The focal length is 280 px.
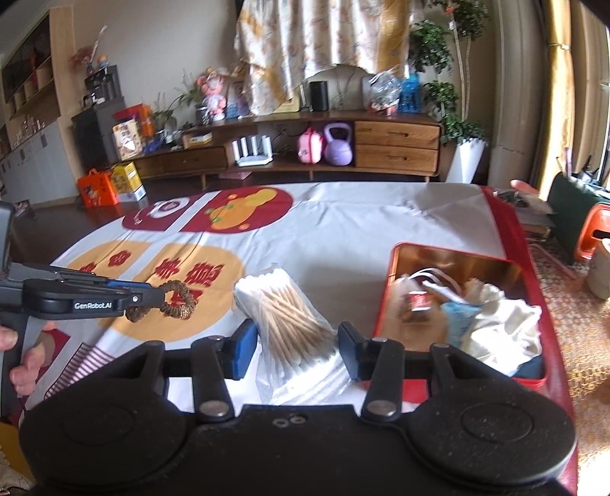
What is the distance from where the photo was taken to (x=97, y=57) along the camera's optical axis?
1.634 meters

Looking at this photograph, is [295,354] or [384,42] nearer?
[295,354]

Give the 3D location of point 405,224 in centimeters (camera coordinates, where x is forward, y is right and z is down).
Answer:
(50.3, 19.8, -6.7)

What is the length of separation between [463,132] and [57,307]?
1836 mm

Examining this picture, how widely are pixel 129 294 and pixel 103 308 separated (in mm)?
28

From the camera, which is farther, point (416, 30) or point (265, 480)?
point (416, 30)

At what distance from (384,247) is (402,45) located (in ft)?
5.276

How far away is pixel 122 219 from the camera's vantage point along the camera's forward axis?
660mm

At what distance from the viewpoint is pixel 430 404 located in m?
0.054

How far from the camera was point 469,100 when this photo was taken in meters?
1.343

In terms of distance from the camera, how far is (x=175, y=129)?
208.0cm

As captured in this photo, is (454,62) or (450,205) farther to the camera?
(454,62)

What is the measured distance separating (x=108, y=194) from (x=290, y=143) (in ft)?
5.362

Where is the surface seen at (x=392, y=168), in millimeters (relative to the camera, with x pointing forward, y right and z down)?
(1611, 569, -560)

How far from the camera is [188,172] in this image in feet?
6.410

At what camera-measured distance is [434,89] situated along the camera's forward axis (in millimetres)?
1395

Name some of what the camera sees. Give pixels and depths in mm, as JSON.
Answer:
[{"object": "red tin box", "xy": [385, 305], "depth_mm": 272}, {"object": "wooden sideboard", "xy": [343, 149], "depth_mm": 1629}]

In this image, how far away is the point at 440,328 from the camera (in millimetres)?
247
